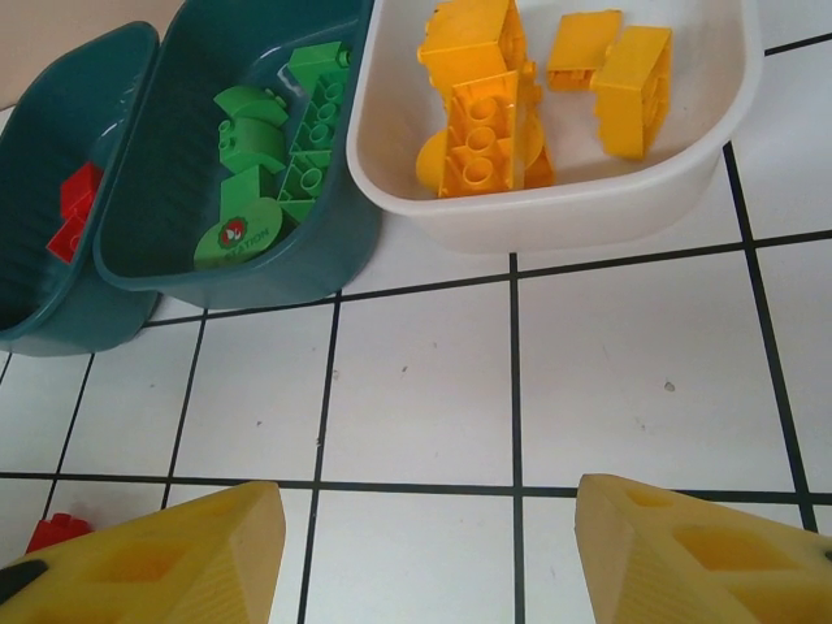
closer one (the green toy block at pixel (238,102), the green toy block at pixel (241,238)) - the green toy block at pixel (241,238)
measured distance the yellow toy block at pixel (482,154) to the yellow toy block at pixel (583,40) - 106 millimeters
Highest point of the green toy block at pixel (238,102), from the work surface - 35 millimeters
